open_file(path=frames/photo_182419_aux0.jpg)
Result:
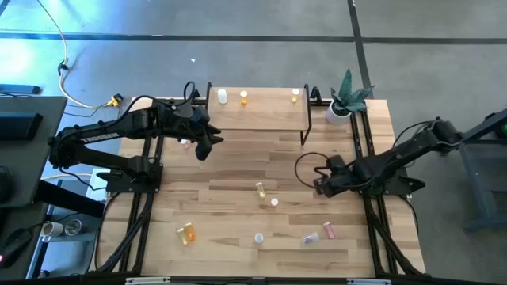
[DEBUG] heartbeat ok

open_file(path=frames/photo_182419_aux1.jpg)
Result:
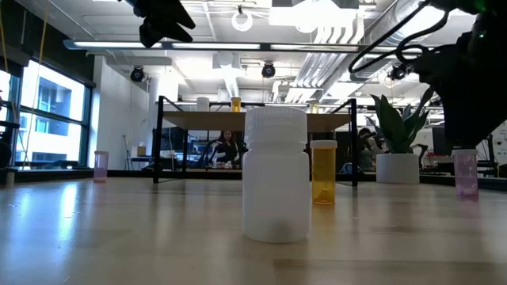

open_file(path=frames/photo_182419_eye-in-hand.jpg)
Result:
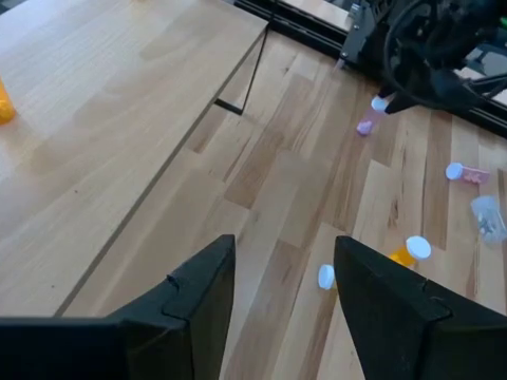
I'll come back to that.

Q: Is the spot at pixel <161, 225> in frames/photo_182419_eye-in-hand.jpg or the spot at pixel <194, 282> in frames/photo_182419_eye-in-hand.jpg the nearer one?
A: The spot at pixel <194, 282> in frames/photo_182419_eye-in-hand.jpg
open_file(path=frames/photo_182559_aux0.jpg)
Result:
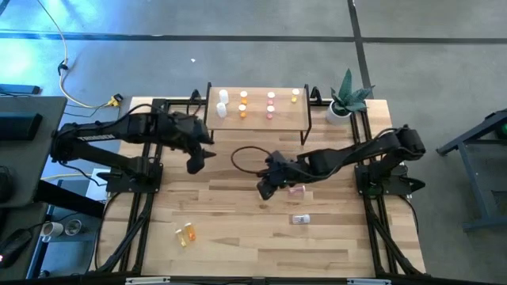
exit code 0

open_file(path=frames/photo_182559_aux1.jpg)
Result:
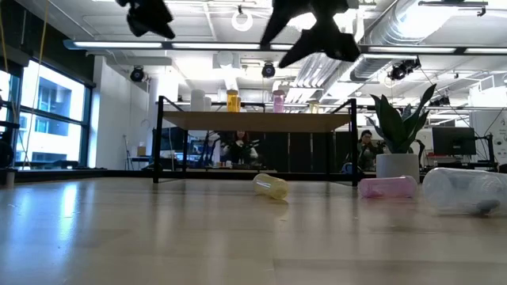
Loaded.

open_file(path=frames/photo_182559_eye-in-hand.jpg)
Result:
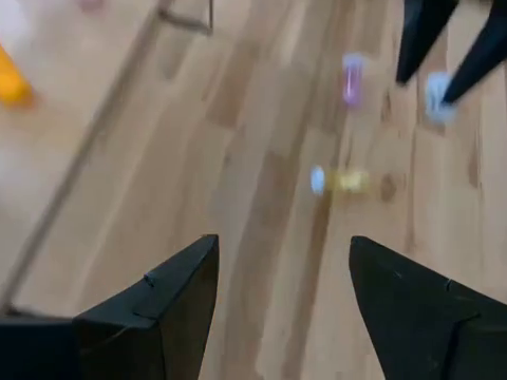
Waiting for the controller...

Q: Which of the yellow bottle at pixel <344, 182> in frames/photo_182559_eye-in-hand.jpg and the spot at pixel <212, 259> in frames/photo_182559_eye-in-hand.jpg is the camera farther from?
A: The yellow bottle at pixel <344, 182> in frames/photo_182559_eye-in-hand.jpg
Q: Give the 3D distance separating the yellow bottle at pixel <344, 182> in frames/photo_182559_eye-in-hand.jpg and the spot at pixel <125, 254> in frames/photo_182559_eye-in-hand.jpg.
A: 26 cm
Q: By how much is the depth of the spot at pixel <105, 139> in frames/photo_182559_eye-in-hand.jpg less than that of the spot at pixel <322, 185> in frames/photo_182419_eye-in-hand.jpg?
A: 8 cm
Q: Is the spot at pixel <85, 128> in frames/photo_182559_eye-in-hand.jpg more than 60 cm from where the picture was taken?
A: Nope
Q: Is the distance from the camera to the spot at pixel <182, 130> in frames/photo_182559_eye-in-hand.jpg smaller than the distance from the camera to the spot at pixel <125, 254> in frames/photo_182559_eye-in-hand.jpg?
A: Nope
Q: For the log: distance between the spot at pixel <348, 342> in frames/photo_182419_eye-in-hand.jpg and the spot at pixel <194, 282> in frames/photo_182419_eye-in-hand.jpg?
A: 35 cm
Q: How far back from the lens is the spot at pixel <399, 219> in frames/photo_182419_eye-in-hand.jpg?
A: 47 cm
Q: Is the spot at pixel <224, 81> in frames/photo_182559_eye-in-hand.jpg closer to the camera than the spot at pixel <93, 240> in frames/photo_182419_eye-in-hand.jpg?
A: Nope
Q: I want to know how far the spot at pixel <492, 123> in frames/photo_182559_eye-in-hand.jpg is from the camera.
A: 46 cm
